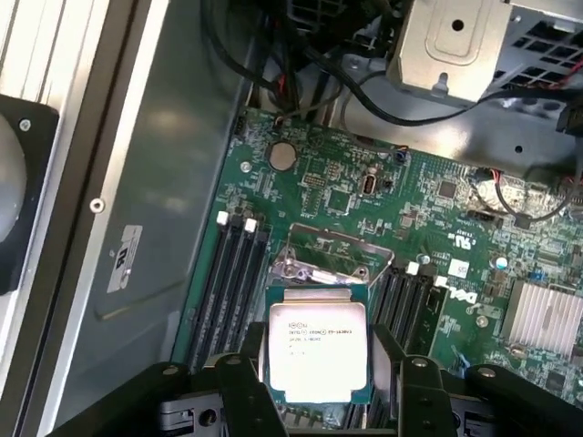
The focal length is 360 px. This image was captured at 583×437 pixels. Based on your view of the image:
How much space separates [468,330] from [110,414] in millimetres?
251

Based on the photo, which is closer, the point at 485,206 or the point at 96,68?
the point at 96,68

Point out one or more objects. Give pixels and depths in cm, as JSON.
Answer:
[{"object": "socket", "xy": [335, 248], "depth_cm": 26.5}, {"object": "cpu", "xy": [316, 342], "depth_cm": 13.5}, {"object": "green motherboard", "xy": [364, 196], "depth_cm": 26.4}]

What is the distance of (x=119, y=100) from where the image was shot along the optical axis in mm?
116

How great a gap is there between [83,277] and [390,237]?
0.203 m

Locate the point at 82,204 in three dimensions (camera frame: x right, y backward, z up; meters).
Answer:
(-0.068, -0.116, 0.006)

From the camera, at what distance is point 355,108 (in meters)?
0.279

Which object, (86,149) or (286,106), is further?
(286,106)

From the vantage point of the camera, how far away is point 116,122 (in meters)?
0.116

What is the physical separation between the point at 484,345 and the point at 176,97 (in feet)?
0.860

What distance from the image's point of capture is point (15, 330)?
301 mm

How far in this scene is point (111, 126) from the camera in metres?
0.116

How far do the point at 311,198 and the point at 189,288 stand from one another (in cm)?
11.4

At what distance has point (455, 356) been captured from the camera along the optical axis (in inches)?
10.26

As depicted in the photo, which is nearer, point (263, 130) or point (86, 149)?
point (86, 149)

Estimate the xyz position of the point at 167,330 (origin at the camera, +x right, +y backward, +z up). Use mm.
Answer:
(-87, -251, -76)

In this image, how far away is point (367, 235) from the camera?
0.866 ft

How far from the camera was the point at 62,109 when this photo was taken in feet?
0.981
